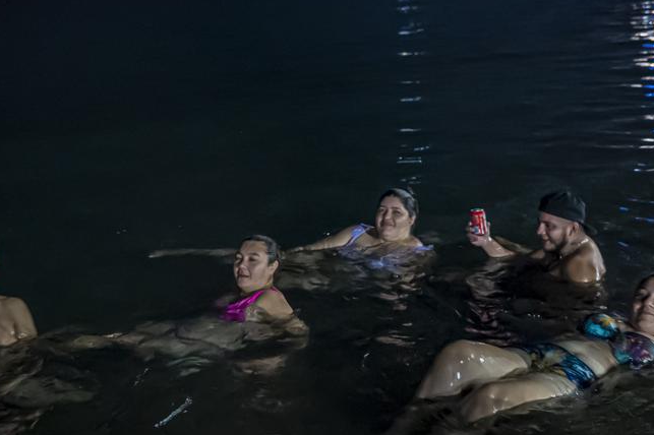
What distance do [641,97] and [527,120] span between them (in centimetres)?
359

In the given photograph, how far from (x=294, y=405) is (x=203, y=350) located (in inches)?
54.7

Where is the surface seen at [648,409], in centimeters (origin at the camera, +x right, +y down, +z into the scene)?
(247, 147, 563)

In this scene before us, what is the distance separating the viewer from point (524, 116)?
679 inches

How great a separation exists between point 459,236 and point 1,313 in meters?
5.93

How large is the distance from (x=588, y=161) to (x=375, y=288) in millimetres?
6313

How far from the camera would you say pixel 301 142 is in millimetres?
16607

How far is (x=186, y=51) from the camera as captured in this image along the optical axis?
38029 mm

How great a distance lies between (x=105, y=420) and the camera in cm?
629

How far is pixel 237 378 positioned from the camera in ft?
22.2

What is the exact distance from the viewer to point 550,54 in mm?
27073

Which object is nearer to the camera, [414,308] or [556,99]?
[414,308]

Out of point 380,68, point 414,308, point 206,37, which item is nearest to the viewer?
point 414,308

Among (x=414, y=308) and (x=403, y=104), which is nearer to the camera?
(x=414, y=308)

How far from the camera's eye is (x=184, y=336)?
745 centimetres

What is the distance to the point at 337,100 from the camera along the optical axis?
843 inches

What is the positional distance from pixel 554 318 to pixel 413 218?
93.0 inches

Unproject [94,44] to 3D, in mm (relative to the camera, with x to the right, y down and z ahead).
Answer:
(-14752, -11041, 46740)

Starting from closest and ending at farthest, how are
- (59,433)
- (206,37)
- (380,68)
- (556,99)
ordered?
(59,433) < (556,99) < (380,68) < (206,37)

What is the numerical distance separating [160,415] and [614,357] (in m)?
3.79

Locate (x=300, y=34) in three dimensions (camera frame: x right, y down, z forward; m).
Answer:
(-1.61, -11.23, 44.23)

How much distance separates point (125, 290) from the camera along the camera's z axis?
9.48m

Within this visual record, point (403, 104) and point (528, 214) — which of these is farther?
point (403, 104)
